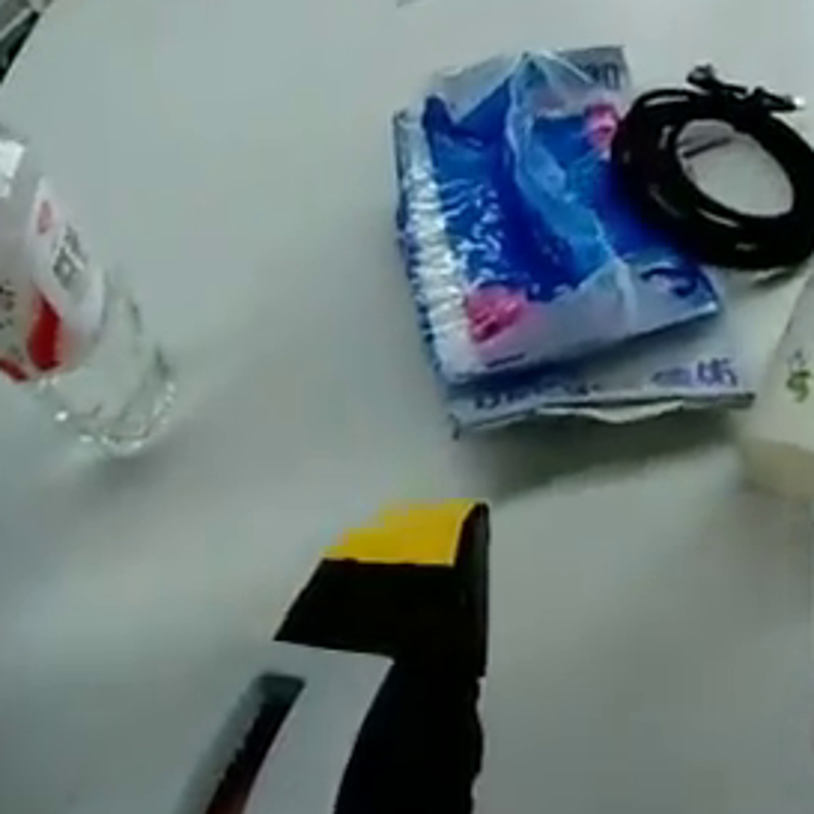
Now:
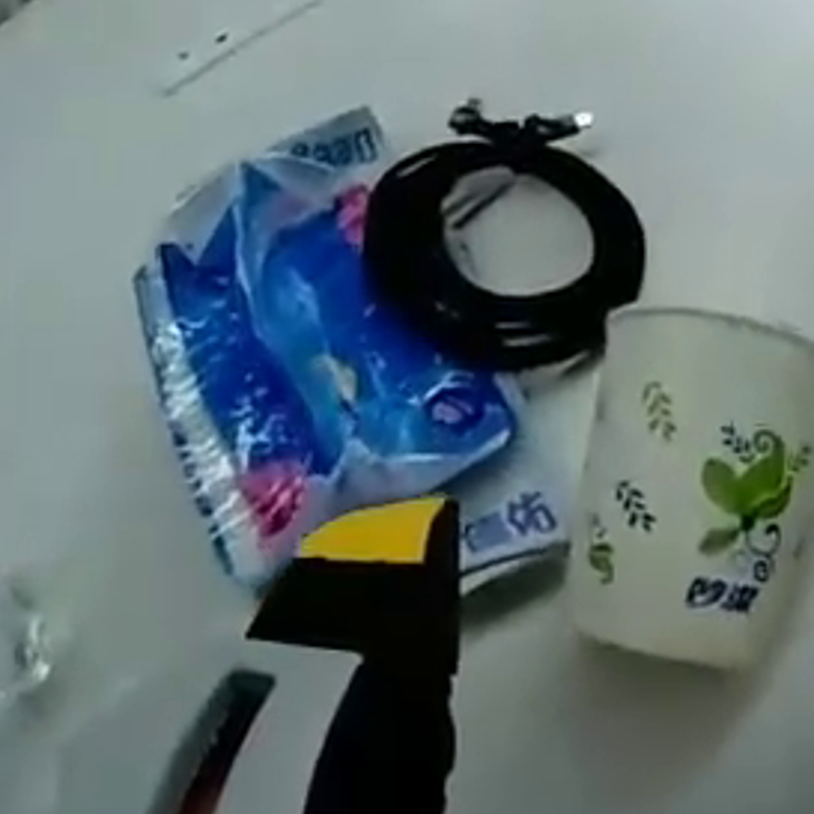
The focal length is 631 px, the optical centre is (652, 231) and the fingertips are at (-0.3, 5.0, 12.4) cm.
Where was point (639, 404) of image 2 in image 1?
out of view
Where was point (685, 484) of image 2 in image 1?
out of view
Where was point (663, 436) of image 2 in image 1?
out of view
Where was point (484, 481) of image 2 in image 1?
[680, 343]
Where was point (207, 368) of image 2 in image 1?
[453, 202]
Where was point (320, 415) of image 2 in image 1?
[556, 258]
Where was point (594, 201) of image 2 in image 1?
[797, 165]
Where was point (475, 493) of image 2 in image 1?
[672, 350]
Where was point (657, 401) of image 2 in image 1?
out of view
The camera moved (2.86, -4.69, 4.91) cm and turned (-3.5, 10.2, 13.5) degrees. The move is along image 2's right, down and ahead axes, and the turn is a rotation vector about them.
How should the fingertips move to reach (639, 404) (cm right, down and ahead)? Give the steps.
In image 1: out of view, so can't triangulate
Depth by eye ≈ 13.8 cm
Right of the camera = (x - centre x) * depth / focal length = (639 - 652) * 13.8 / 631 = -0.3 cm
Down from the camera = (y - centre y) * depth / focal length = (404 - 231) * 13.8 / 631 = 3.8 cm
Offset = (right, down, depth) - fingertips = (-0.3, 3.8, 13.8) - (-0.3, 5.0, 12.4) = (0.0, -1.2, 1.4) cm
Between the fingers? maybe
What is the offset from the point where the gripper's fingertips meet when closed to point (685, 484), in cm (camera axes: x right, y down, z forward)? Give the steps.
In image 1: out of view, so can't triangulate
Depth by eye ≈ 12.6 cm
Right of the camera ≈ 0.7 cm
Down from the camera ≈ 5.4 cm
Offset = (right, down, depth) - fingertips = (0.7, 5.4, 12.6) - (-0.3, 5.0, 12.4) = (1.0, 0.4, 0.2) cm
Between the fingers? yes
